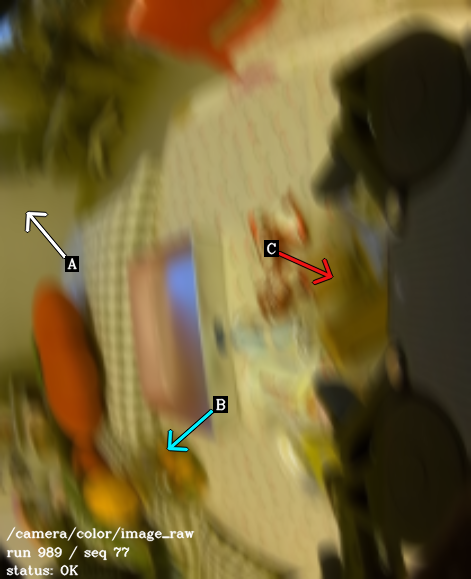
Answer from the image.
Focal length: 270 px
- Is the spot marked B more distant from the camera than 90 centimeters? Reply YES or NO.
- NO
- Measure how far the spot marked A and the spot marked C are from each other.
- Somewhere around 227.2 centimeters.
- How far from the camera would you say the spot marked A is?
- 150.7 centimeters or so.
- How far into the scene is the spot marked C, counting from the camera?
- About 22.2 centimeters from the camera.
